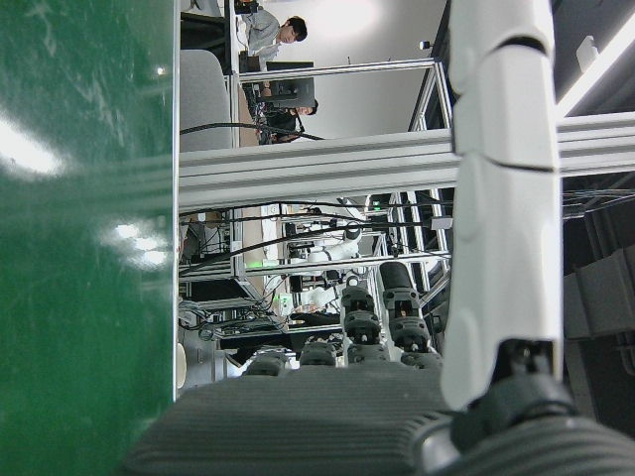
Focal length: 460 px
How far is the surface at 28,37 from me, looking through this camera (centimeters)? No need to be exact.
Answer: I'd estimate 17 cm.
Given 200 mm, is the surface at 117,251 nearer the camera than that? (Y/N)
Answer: N
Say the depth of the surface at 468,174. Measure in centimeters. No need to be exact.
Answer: Roughly 7 cm from the viewpoint.
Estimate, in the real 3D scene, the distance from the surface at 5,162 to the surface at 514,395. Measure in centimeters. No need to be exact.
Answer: Somewhere around 16 cm.
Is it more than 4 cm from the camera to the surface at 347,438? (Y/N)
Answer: Y
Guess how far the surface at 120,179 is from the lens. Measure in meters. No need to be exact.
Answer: Depth: 0.25 m.
